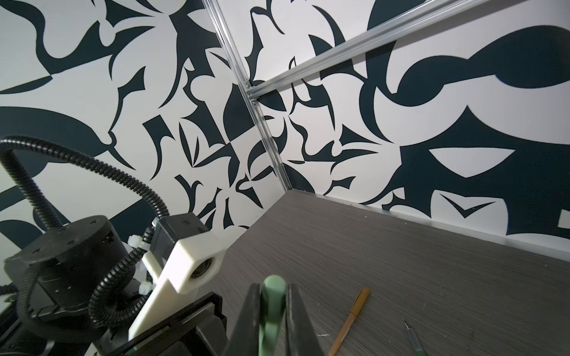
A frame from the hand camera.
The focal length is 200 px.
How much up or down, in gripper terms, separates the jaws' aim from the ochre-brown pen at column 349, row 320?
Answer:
302 mm down
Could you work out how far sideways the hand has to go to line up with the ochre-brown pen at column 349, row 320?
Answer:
149 mm right
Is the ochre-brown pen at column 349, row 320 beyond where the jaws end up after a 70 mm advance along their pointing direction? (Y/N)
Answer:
Y
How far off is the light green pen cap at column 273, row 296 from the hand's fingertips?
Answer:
approximately 12 mm
